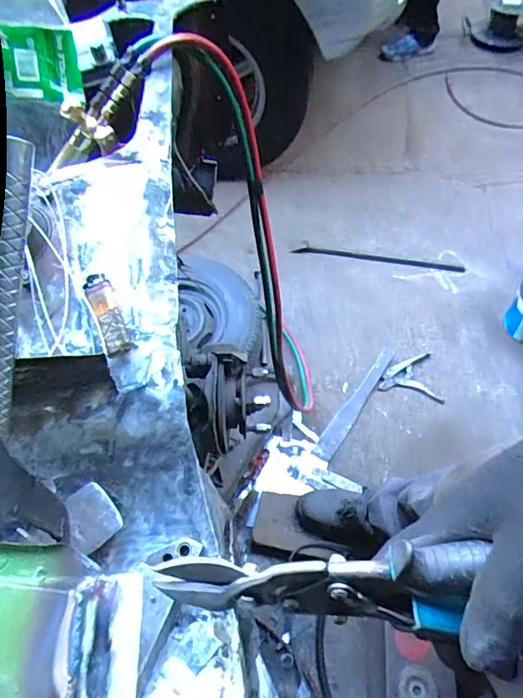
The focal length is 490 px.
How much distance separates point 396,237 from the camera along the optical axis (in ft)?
6.187

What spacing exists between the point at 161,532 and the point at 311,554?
0.929m

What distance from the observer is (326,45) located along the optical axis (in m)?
1.651

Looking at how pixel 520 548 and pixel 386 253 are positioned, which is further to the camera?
pixel 386 253

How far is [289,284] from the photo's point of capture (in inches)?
67.18

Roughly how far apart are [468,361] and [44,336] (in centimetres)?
142.2

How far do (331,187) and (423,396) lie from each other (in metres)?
0.986

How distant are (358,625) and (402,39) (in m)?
2.518

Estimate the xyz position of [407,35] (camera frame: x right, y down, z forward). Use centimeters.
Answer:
(70.0, -150.3, 237.7)

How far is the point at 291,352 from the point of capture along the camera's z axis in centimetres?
153.3

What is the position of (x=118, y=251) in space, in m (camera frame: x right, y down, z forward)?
(-0.133, -0.090, 0.459)

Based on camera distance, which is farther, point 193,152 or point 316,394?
point 316,394

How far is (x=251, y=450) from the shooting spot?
135.1cm

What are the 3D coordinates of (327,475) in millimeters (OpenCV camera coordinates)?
(183, 350, 1359)

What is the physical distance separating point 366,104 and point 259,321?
1.451 metres

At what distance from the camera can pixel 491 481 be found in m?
0.248

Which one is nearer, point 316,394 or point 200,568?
point 200,568

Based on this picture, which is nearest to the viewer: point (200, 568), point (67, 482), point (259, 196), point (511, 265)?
point (200, 568)

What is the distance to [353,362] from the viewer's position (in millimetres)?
1561

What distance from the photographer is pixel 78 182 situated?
0.489 m

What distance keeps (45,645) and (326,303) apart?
1.526 metres

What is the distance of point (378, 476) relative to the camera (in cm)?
136.5

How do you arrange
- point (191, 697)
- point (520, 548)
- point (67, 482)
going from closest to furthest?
point (520, 548)
point (191, 697)
point (67, 482)
